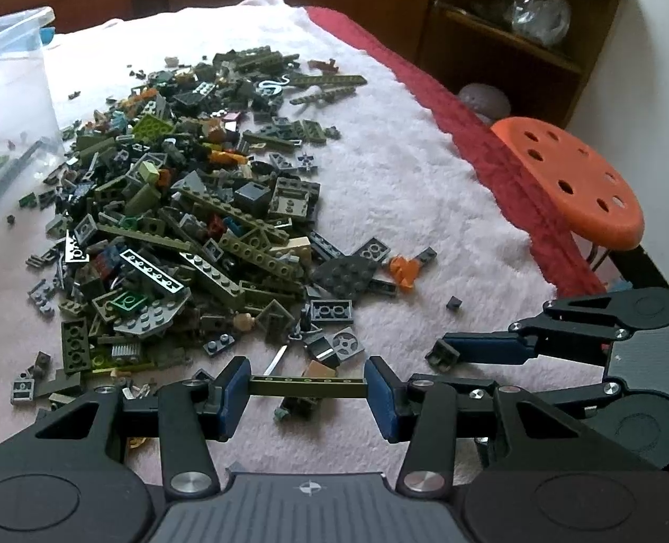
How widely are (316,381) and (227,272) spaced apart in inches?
4.14

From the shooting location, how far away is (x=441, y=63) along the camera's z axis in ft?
4.14

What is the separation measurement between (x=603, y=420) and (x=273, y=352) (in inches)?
6.44

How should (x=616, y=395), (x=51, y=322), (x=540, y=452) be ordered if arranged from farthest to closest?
(x=51, y=322) → (x=616, y=395) → (x=540, y=452)

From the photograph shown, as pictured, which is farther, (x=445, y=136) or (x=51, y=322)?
(x=445, y=136)

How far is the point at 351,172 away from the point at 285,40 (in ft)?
1.13

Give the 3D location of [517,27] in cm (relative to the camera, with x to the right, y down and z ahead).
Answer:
(58.7, -75.9, 96.5)

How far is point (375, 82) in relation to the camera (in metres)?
0.45

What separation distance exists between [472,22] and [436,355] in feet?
4.03

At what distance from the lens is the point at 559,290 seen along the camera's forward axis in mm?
281

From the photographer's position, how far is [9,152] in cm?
22.7

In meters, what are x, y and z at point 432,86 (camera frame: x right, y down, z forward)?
(0.134, -0.245, 0.474)

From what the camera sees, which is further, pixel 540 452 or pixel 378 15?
pixel 378 15

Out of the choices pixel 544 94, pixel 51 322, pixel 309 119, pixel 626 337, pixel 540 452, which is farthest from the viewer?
pixel 544 94

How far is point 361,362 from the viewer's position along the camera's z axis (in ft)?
0.69

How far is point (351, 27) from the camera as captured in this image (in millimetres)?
622

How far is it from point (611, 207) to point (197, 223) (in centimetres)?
52.6

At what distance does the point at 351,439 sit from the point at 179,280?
12.5 cm

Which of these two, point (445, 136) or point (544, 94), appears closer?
point (445, 136)

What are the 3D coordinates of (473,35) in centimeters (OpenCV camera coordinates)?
(49.5, -81.6, 113.3)

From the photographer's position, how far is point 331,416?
0.618 feet

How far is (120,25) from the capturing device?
55.7cm

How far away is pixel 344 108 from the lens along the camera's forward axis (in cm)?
39.5
